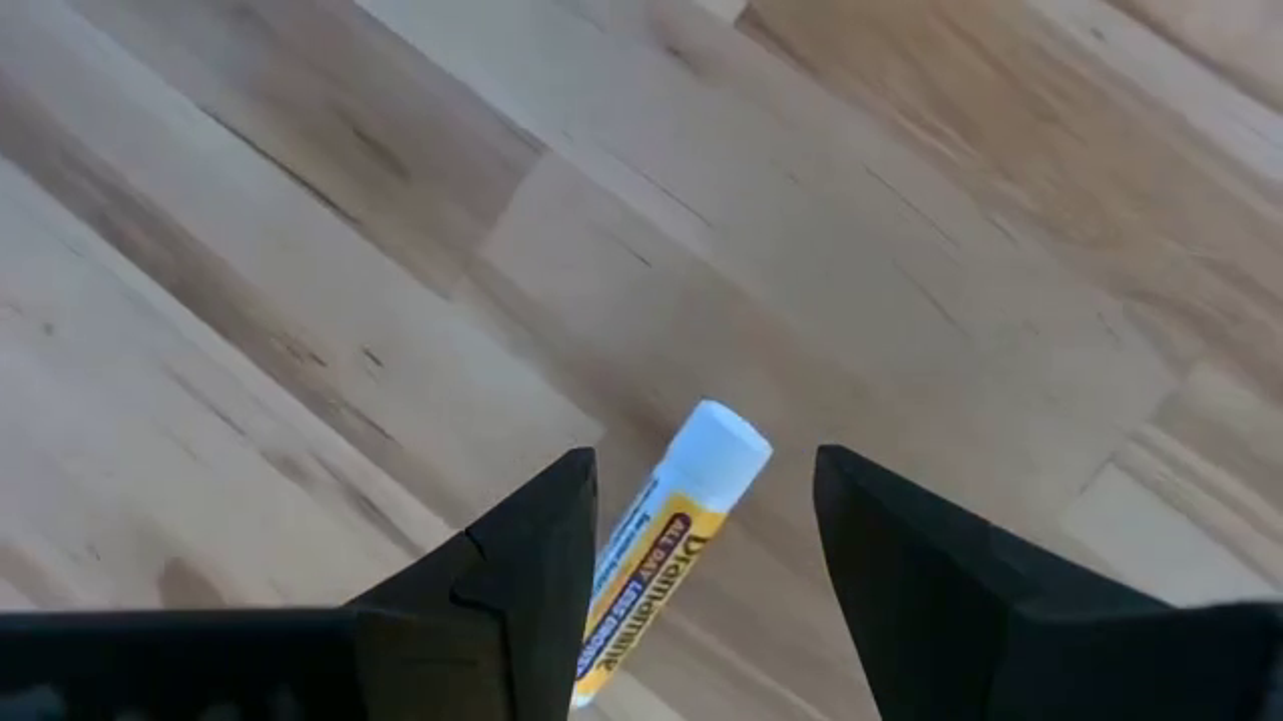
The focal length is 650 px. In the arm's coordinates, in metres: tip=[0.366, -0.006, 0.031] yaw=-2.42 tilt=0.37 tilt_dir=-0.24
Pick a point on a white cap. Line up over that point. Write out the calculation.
White cap: pixel (718, 449)
Spot straight below the gripper: (732, 442)
Gap right in the image ≈ -0.003 m
Gap up in the image ≈ -0.002 m
Image right, in the arm's axes = (cos(yaw), sin(yaw)) = (cos(-2.42), sin(-2.42)) = (-0.751, -0.661)
Image up, in the arm's axes = (-sin(yaw), cos(yaw)) = (0.661, -0.751)
Move = gap right × image right + gap up × image up = -0.003 × (-0.751, -0.661) + (-0.002) × (0.661, -0.751) = (0.001, 0.003) m
New position = tip + move = (0.366, -0.006) + (0.001, 0.003) = (0.367, -0.003) m
Distance to move = √(0.001² + 0.003²) = 0.003 m
Lined up to begin with (within 0.02 m)? 0.003 < 0.02, so yes
